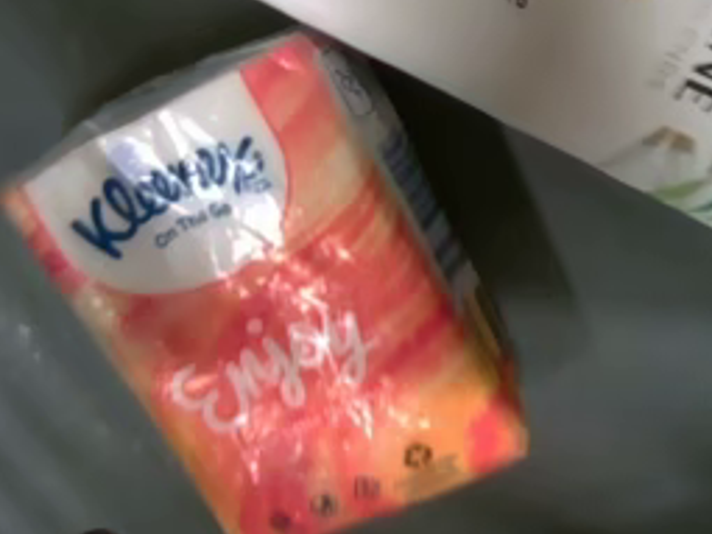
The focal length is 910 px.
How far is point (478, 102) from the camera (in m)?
0.119
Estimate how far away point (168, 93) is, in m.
0.131
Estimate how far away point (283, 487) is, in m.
0.146
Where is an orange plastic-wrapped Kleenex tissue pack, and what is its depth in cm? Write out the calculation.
Position in the image: (230, 219)
Endpoints: (124, 376), (438, 219)
Span in pixels = √((438 - 124)² + (376 - 219)²) = 351 px
True span ≈ 5.4 cm
Depth = focal length · true span / span in pixels = 910 · 5.4 / 351 = 14.0 cm
